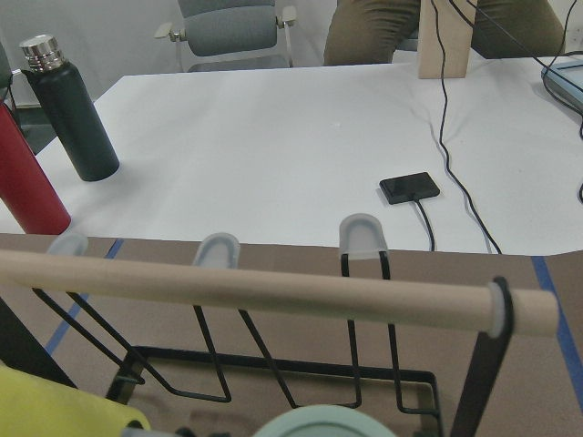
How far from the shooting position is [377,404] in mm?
284

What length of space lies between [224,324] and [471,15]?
752 mm

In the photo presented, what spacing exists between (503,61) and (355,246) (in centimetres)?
90.8

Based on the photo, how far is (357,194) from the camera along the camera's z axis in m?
0.621

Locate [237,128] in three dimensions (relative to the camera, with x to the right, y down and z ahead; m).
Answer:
(-0.104, -0.175, 0.810)

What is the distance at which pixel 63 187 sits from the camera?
72.3 cm

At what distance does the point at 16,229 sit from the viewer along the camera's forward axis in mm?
630

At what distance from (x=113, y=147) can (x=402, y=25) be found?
0.776 metres

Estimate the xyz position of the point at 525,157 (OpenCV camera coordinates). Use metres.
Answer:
(0.356, -0.095, 0.644)

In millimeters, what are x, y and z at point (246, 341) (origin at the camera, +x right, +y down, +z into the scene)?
(-36, 98, 339)

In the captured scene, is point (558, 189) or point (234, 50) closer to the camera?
point (558, 189)

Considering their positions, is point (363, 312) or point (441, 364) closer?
point (363, 312)

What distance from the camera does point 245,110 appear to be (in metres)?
0.866

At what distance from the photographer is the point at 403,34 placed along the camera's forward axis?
3.647 ft

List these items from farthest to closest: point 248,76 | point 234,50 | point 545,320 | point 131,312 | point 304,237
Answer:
point 234,50 > point 248,76 > point 304,237 > point 131,312 > point 545,320

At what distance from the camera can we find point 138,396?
1.018 ft

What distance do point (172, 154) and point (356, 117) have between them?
13.63 inches

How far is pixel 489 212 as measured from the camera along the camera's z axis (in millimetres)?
564

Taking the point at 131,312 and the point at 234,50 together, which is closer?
the point at 131,312

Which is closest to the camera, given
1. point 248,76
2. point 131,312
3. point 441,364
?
point 441,364

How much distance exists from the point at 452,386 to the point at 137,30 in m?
2.438

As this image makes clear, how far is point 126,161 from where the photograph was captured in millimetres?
765

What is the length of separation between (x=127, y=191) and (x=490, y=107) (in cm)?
65.4
